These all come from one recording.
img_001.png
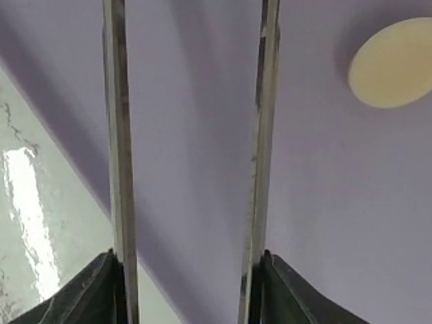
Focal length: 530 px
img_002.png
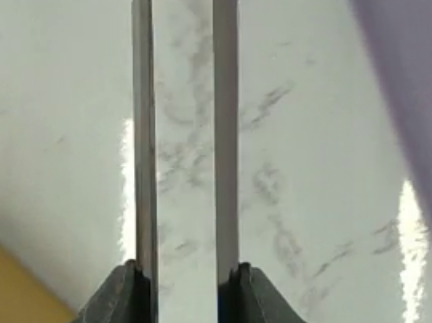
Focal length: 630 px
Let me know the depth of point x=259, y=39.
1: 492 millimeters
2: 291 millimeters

2

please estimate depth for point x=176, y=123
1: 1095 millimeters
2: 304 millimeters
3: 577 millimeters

2

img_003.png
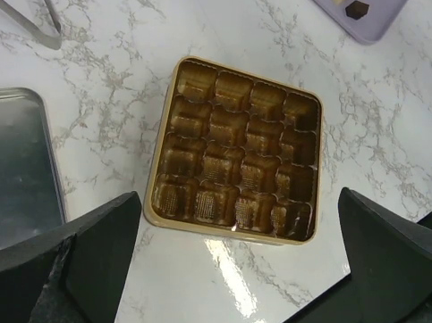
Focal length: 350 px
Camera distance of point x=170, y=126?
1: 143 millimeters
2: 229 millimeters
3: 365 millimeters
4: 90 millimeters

3

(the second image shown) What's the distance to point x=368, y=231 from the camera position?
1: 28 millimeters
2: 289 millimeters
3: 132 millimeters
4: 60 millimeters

2

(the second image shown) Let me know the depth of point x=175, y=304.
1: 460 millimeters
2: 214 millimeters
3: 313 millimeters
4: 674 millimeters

3

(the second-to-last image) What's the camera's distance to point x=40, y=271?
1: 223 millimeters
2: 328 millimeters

2

